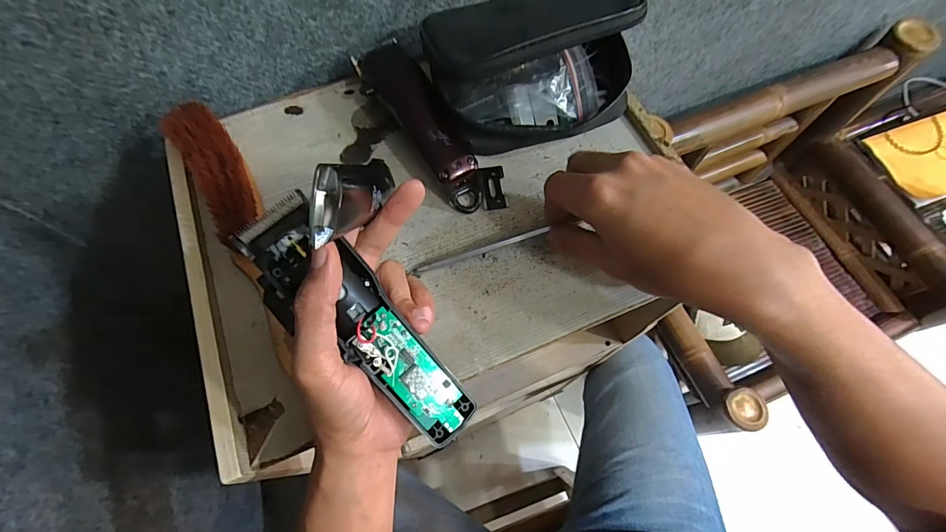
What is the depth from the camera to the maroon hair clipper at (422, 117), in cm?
36.0
